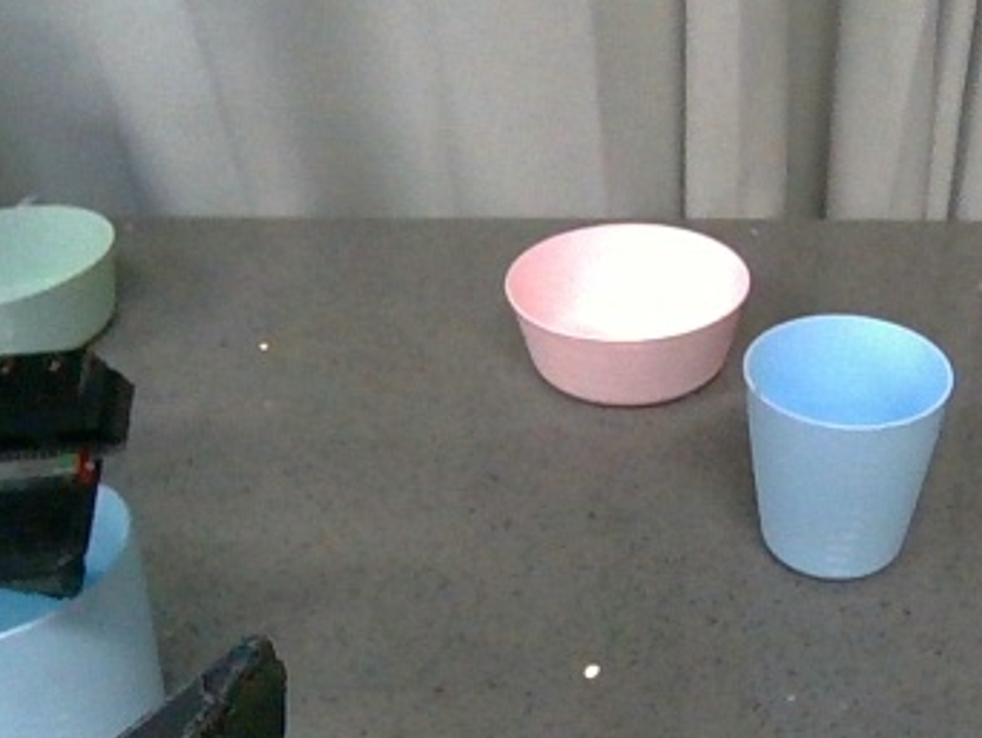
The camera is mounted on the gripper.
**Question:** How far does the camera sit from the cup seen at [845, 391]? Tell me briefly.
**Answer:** It's about 18.2 inches away.

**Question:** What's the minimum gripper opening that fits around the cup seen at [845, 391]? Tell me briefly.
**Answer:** Best guess: 2.6 inches.

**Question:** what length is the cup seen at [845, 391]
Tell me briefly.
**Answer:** Looks like 4.1 inches.

